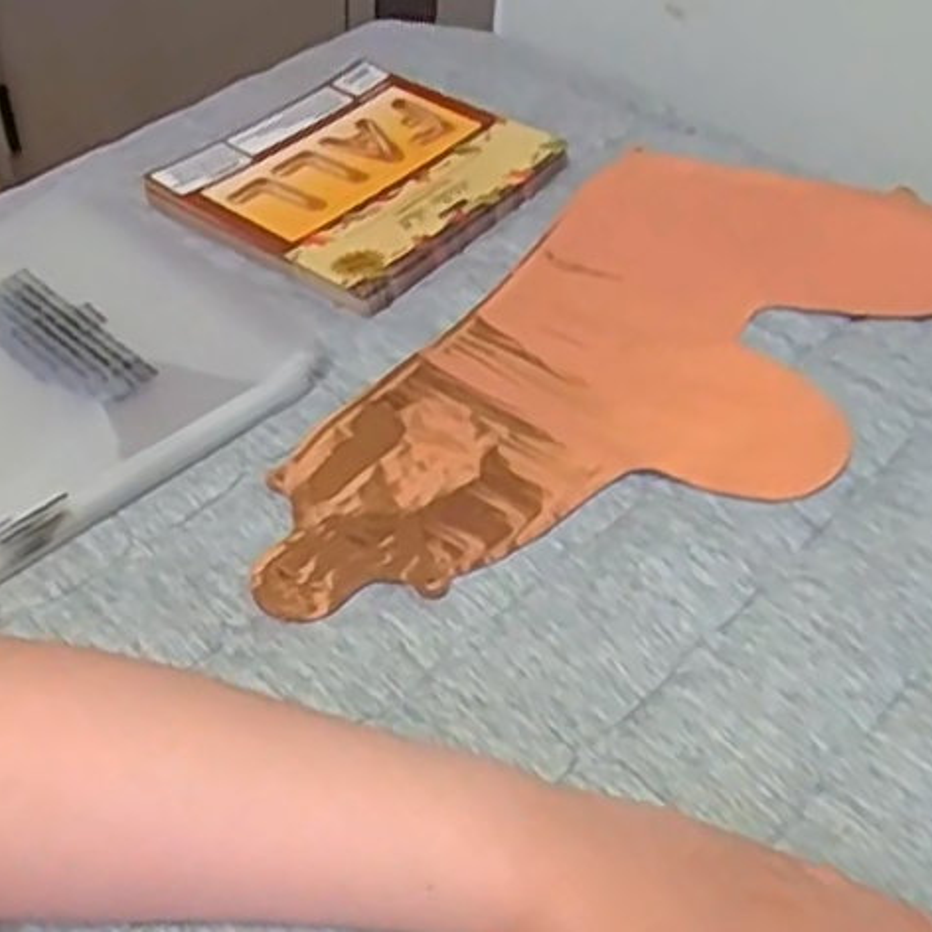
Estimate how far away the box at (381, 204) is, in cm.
69.9
